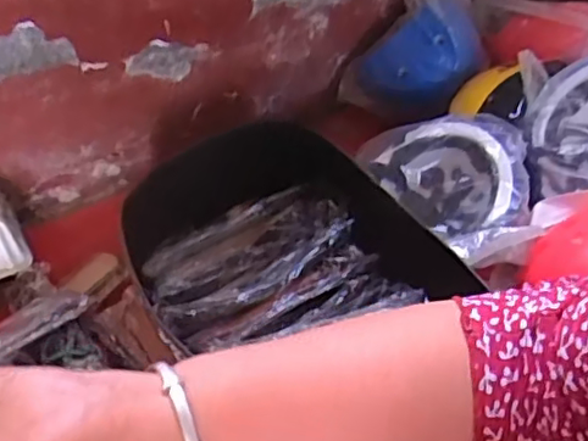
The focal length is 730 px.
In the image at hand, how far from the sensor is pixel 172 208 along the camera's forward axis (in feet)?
3.441

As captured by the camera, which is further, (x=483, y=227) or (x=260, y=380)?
(x=483, y=227)

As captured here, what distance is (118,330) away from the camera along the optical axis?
0.960 m

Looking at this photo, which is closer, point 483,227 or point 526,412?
point 526,412

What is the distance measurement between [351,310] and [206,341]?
19.9 cm

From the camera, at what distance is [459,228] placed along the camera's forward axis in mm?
1038

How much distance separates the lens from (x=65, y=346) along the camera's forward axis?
901 mm

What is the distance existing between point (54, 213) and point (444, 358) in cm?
92.0

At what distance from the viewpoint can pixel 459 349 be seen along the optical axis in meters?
0.348

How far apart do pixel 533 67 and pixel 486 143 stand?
0.148m

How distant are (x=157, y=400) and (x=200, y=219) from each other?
77.1cm

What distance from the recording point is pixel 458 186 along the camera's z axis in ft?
3.484

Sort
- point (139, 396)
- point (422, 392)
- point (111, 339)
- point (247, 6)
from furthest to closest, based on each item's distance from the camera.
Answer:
1. point (247, 6)
2. point (111, 339)
3. point (422, 392)
4. point (139, 396)

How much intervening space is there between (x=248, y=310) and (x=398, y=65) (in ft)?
1.653

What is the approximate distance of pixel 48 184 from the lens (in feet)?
3.634

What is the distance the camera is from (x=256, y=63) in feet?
3.786

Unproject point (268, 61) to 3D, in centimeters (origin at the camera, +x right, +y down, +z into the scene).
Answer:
(-4.0, -25.4, 116.3)

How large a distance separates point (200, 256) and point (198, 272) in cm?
3.0

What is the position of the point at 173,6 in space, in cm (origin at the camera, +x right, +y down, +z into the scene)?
(-16.6, -29.6, 101.2)

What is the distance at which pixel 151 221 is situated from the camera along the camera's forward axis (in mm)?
1045

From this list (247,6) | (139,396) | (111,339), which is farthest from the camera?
(247,6)

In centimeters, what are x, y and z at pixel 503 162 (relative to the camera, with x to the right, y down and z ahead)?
(29.0, -8.0, 99.9)

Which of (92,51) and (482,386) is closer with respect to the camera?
(482,386)
